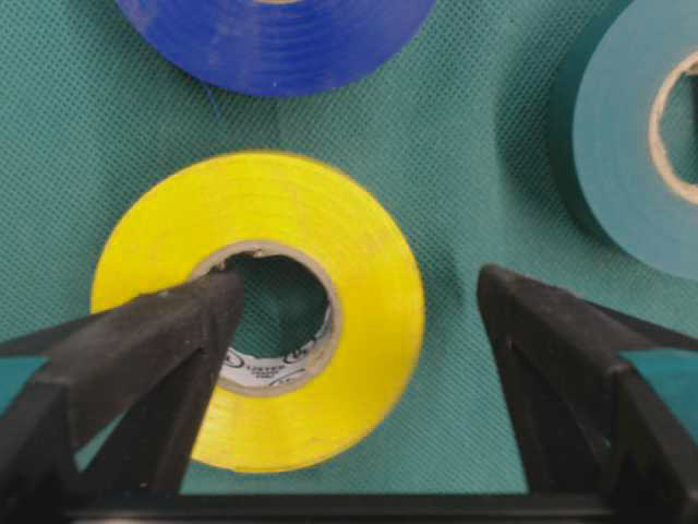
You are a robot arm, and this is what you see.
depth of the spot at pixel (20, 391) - 9 cm.
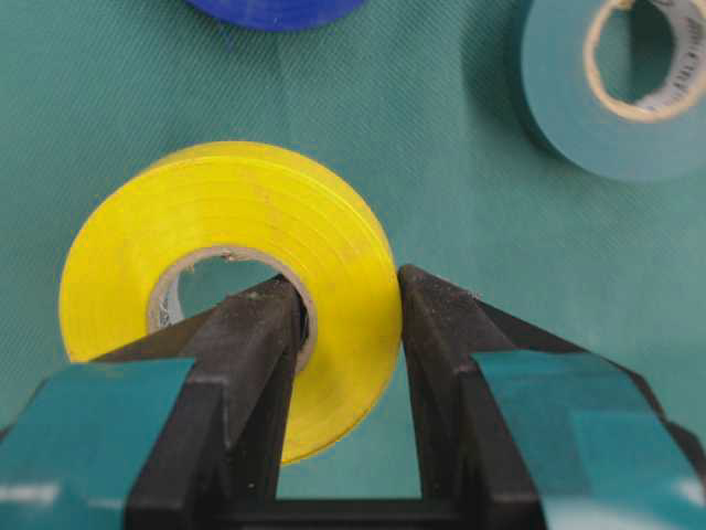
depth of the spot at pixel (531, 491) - 7 cm.
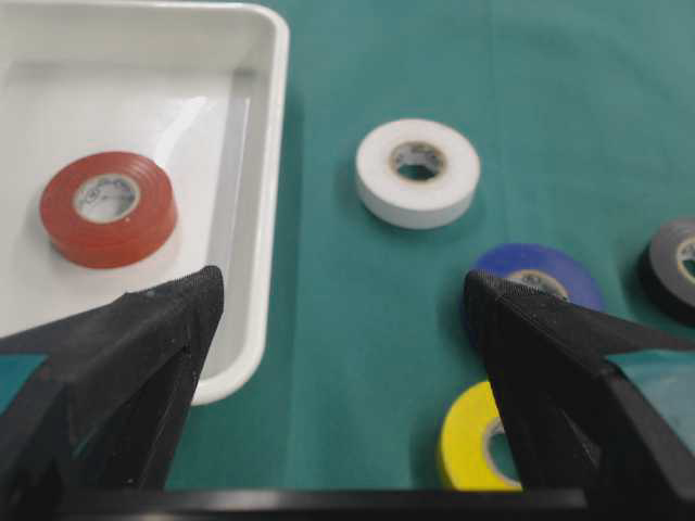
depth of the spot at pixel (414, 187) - 41 cm.
